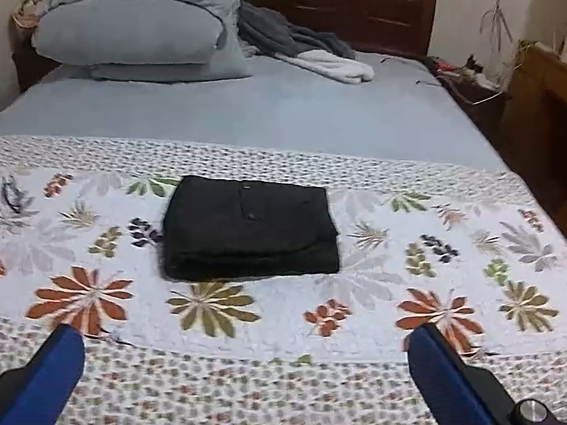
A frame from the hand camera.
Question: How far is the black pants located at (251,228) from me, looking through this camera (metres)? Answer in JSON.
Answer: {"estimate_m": 0.721}

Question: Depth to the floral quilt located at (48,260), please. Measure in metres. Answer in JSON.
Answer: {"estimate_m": 0.692}

